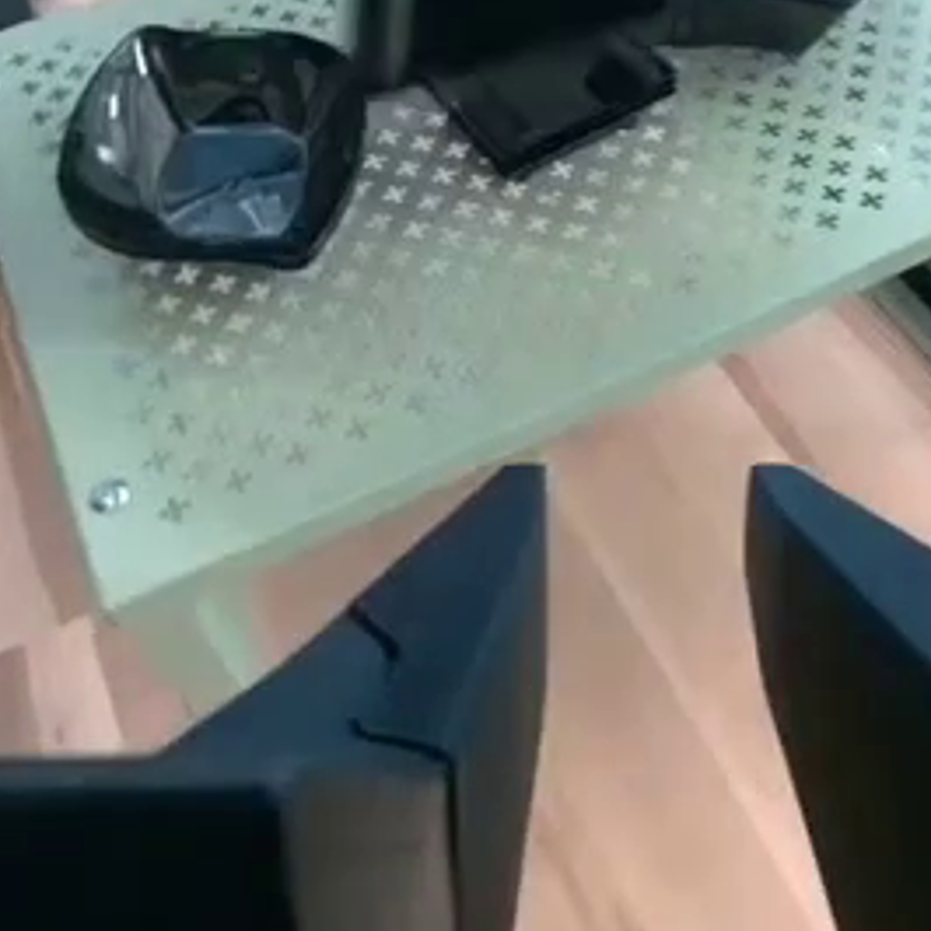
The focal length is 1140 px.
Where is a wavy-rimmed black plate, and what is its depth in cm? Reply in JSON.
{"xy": [218, 138], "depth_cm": 32.7}
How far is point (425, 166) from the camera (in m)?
0.343
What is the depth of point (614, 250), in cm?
32.0
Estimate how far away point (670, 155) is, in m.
0.343
